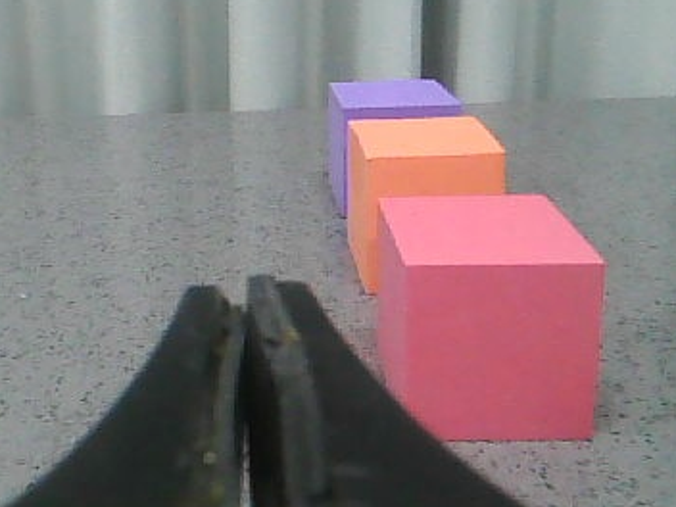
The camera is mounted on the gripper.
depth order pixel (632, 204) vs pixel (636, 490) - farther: pixel (632, 204)
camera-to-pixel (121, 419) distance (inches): 3.4
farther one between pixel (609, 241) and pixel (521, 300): pixel (609, 241)
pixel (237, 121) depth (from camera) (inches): 26.6
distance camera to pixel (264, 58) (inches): 27.4
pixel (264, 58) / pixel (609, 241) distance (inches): 12.6
